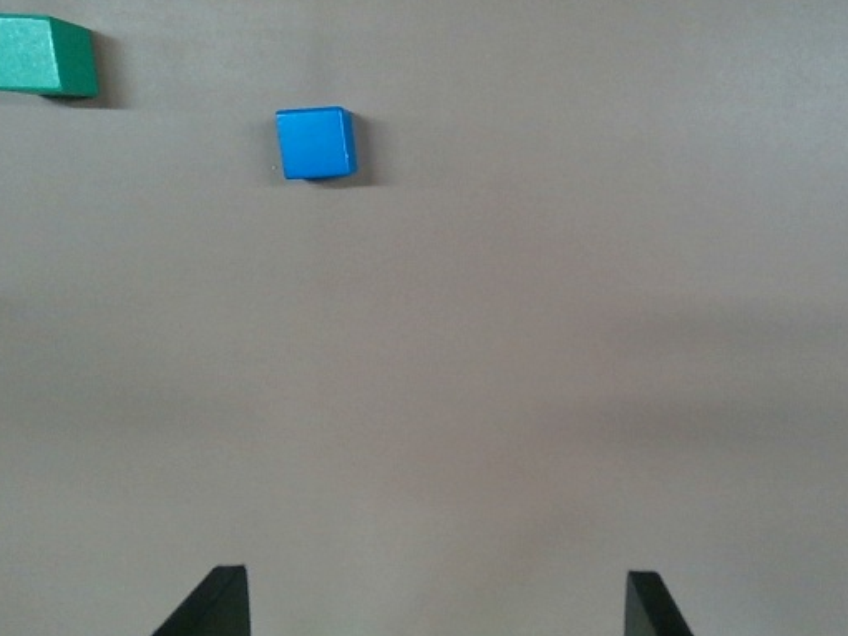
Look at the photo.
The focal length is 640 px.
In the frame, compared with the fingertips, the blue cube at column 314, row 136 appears higher.
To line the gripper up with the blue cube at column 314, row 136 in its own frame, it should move 11.5 centimeters to the left and 18.2 centimeters up.
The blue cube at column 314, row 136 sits 40.3 centimeters from the gripper's fingertips.
